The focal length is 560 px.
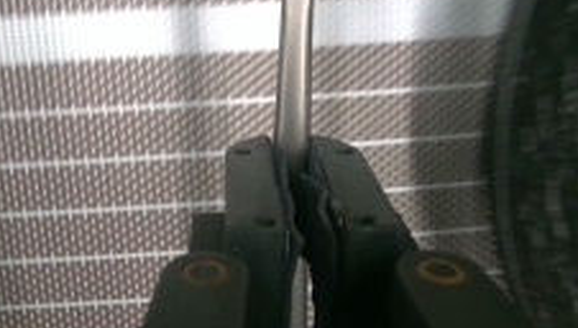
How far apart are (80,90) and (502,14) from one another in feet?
0.34

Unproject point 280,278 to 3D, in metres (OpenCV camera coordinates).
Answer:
(-0.001, 0.015, 0.076)

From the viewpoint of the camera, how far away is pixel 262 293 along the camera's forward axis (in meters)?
0.08

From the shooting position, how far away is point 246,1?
130 millimetres

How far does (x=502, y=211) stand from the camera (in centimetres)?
12.9

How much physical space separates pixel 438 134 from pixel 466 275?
0.256 feet

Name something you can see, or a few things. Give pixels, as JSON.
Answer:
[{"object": "silver metal fork", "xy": [295, 6]}]

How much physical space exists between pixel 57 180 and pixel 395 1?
0.09 m

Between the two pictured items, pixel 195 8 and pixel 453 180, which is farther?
pixel 453 180

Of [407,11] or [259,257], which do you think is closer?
[259,257]

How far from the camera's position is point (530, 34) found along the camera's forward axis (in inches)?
4.71

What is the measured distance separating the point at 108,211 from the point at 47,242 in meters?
0.02

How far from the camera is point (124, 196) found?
13.9cm

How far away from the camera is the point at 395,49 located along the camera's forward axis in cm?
13.8

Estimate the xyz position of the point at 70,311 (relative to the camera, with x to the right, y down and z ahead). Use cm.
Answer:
(-5.9, 4.0, 14.6)

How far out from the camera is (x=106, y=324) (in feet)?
0.49

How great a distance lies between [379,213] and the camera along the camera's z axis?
80 mm
